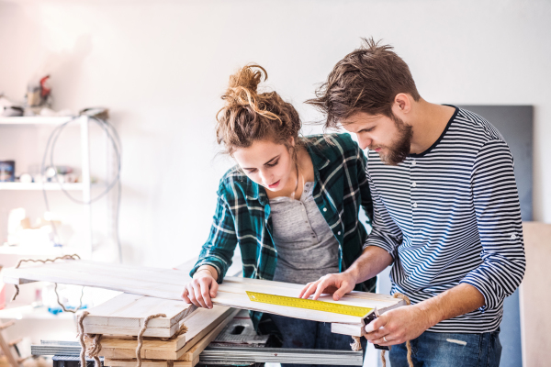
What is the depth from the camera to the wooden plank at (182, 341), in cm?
109.1
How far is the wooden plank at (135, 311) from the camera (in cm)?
106.6
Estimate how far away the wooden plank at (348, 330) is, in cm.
96.1
